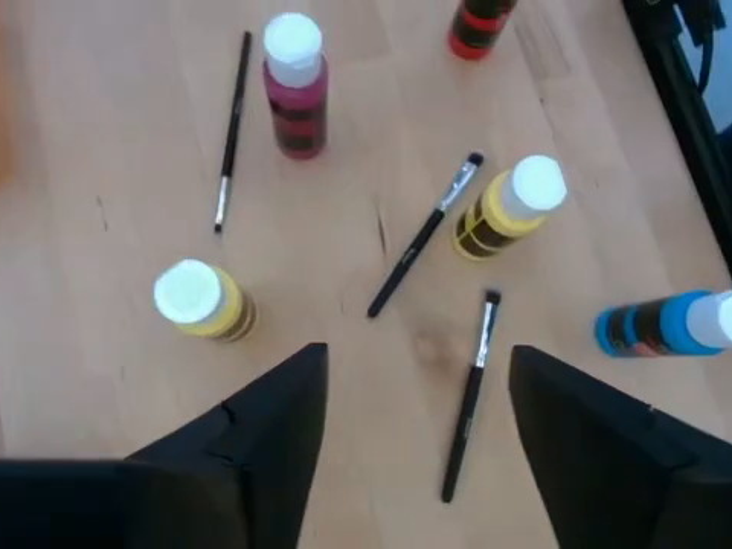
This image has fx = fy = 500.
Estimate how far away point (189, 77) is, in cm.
32.4
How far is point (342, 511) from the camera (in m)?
0.28
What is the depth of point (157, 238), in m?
0.30
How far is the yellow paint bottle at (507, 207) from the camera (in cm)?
25.0
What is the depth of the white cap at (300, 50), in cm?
22.7
